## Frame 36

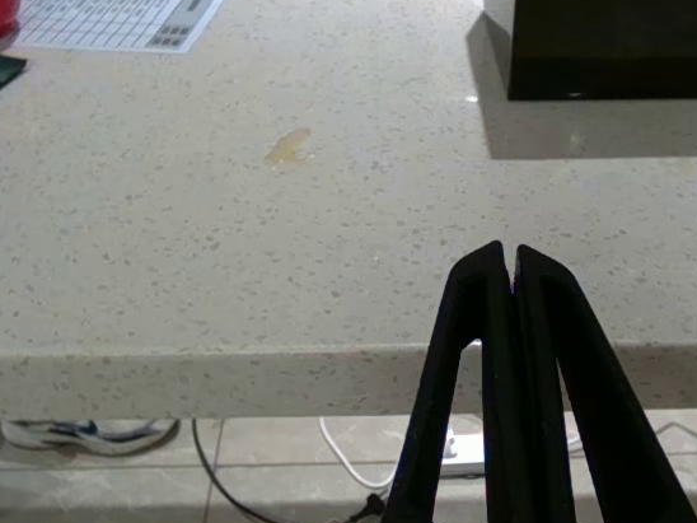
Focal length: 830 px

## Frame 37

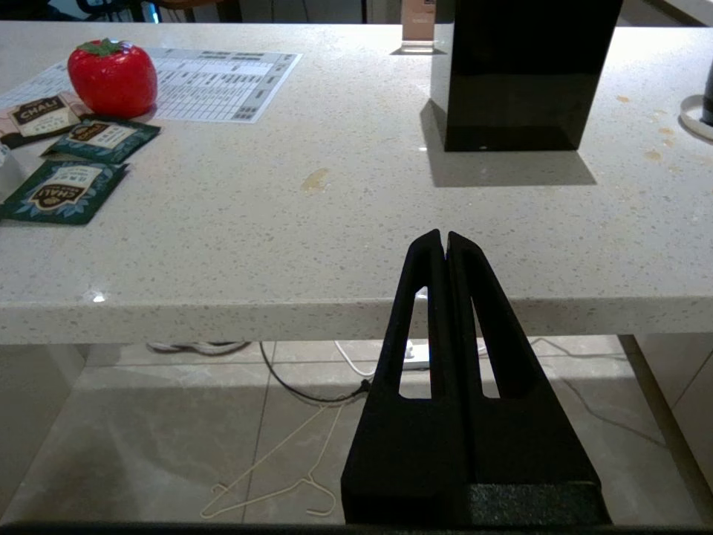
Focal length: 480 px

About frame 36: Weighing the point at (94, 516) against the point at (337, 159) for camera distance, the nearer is the point at (337, 159).
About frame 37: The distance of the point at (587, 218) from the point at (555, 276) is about 7.9 cm.
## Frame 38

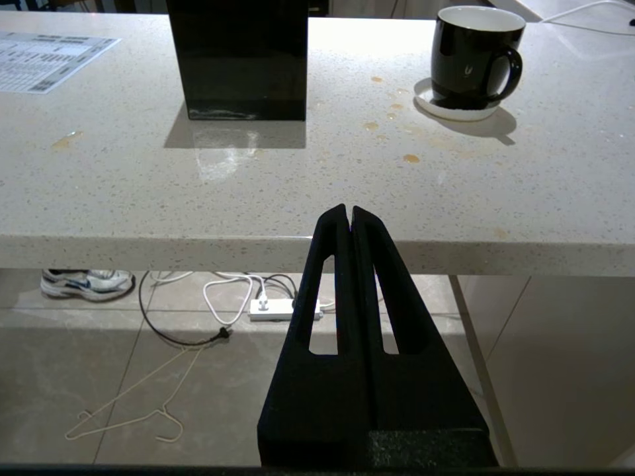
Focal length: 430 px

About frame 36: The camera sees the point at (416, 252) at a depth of 36.4 cm.
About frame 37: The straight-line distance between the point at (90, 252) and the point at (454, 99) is 31.2 cm.
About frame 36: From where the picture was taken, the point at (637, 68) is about 45.0 cm away.
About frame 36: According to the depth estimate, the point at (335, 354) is 32.1 cm from the camera.
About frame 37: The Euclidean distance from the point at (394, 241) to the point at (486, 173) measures 12.8 cm.
